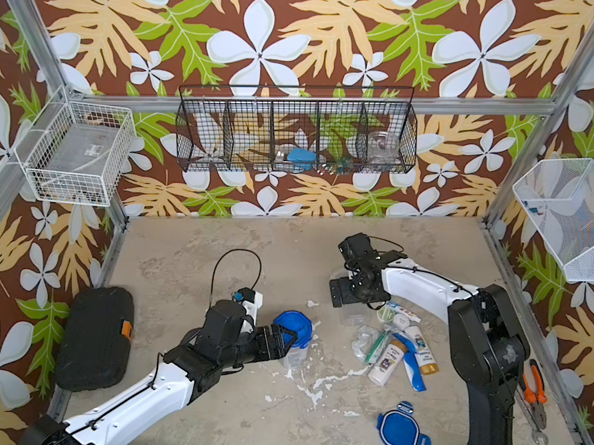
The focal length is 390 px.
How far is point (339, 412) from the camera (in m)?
0.859
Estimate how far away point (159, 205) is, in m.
1.238
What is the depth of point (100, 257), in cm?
116.7
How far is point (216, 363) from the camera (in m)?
0.650
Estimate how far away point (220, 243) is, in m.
1.176
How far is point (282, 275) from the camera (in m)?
1.092
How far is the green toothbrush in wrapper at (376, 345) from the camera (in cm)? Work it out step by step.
Actual size ≈ 9.9 cm
Edges: (365, 362), (386, 328)
Size in the image = sqrt((386 - 365)^2 + (362 - 328)^2) = 40 px
Distance from the camera = focal length * actual size / size in the image = 390 * 9.9 / 40 = 96.5 cm
